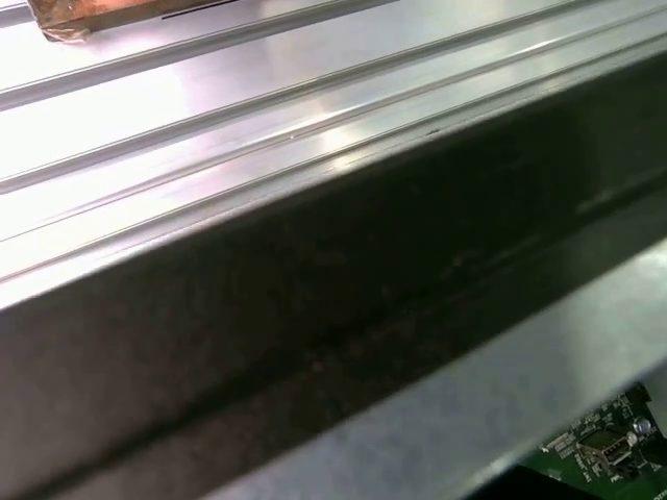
Q: Order the spot at (219, 175) and the spot at (558, 21) by distance to the camera: which is closest? Reply in plain English.
A: The spot at (219, 175) is closer to the camera.
Q: which one is more distant the spot at (17, 99) or the spot at (377, 68)
Reply in plain English.
A: It would be the spot at (377, 68).
Q: how far away is the spot at (325, 136) from the spot at (178, 173)
Reply in plain English.
A: 7.3 cm or so.
Q: What distance is there between the spot at (17, 99) and the spot at (377, 68)? Reply in plain English.
A: Estimated: 17.2 cm.
Q: dist the spot at (219, 175) to the spot at (558, 21)? Reply in plain English.
A: Somewhere around 22.4 cm.
Q: How far off is the spot at (325, 136) from whoever took this picture? Reply in plain English.
A: The depth is 20.7 cm.
Q: How far back from the lens is the spot at (178, 173)? Reply in plain English.
A: I'd estimate 19.1 cm.
